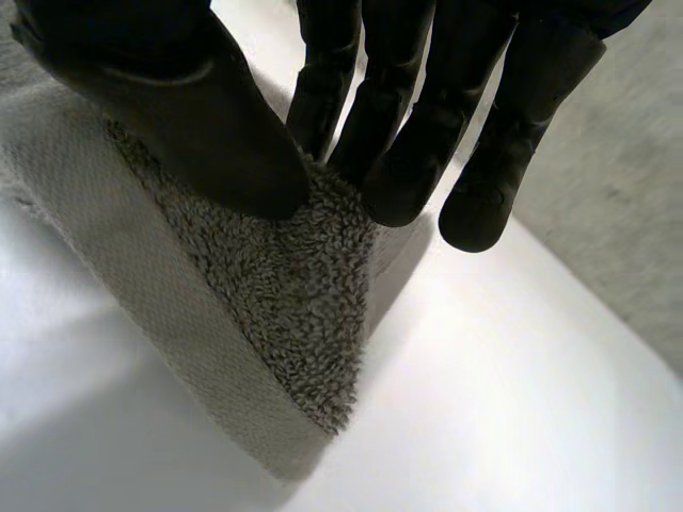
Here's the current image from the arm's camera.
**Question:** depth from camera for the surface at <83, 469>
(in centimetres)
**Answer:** Approx. 12.4 centimetres.

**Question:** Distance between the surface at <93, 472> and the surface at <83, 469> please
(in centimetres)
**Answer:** Approx. 0.3 centimetres.

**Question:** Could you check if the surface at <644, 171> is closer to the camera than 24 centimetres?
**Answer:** No.

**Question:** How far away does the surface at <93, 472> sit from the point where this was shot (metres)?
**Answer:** Approx. 0.125 metres.

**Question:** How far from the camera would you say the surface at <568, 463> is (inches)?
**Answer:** Approx. 10.1 inches.

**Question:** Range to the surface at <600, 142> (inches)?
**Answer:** Approx. 20.7 inches.

